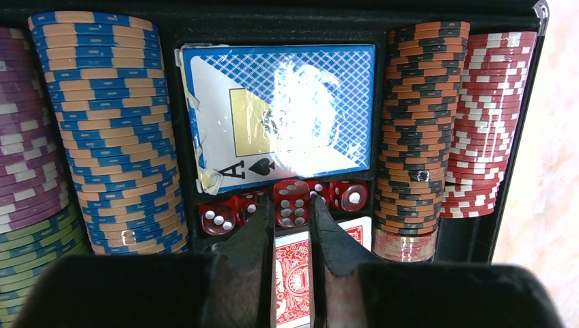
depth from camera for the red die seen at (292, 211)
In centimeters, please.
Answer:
about 15.1 cm
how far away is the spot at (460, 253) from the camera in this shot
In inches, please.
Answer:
about 8.8 in
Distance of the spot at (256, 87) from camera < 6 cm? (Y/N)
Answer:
N
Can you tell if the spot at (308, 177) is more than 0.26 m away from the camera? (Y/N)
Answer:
N
